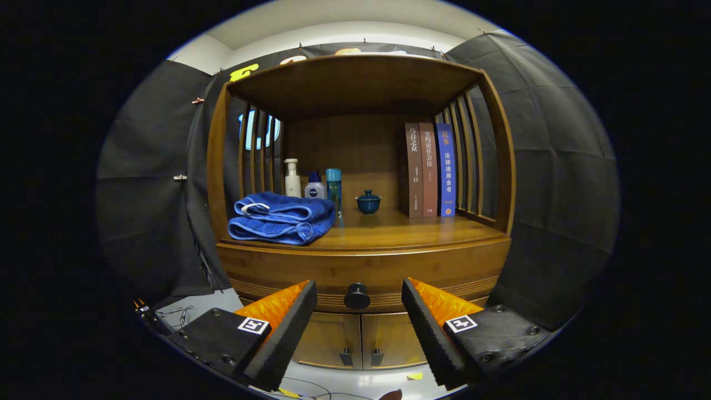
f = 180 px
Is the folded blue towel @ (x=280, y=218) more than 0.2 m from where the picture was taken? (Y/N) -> Y
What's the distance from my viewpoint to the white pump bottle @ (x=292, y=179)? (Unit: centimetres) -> Along the camera's viewing axis, the white pump bottle @ (x=292, y=179) is 46.3 cm out.
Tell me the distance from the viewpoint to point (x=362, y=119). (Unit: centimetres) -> Point (x=362, y=119) appears at a camera distance of 54.9 cm.
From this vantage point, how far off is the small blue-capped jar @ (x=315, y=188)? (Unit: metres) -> From where the picture was taken, the small blue-capped jar @ (x=315, y=188) is about 0.485 m away.
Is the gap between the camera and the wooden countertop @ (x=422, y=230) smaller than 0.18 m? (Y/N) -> N
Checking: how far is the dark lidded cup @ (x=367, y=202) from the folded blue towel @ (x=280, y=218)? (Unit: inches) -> The segment joining the dark lidded cup @ (x=367, y=202) and the folded blue towel @ (x=280, y=218) has a length of 10.0 in.
